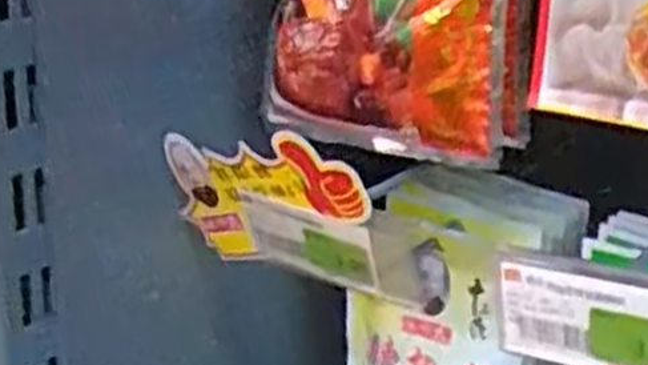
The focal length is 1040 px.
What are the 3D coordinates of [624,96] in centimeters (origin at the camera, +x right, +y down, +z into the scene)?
(13.5, -3.8, 46.1)

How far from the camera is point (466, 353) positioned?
588 millimetres

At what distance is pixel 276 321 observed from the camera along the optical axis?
0.811 meters

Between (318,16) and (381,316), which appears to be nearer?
(318,16)

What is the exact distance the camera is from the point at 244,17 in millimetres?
679

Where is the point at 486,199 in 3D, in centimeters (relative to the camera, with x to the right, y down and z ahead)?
(9.3, 0.9, 59.1)

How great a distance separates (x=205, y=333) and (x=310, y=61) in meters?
0.348

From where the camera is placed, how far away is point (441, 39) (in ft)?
1.596

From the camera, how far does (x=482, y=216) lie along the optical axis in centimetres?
58.0

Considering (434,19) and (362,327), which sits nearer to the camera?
(434,19)

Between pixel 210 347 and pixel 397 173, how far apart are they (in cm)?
32.8

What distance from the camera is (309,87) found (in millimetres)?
531

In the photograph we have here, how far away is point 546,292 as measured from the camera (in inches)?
16.93

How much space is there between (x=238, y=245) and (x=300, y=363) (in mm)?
299

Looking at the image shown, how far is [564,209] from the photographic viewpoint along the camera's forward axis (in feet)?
1.919

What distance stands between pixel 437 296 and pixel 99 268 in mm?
294

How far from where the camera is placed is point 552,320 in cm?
43.2

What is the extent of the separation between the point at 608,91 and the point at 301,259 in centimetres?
17.0

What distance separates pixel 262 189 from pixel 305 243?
0.109ft

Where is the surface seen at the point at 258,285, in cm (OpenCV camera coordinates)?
(-4.9, 7.7, 79.3)
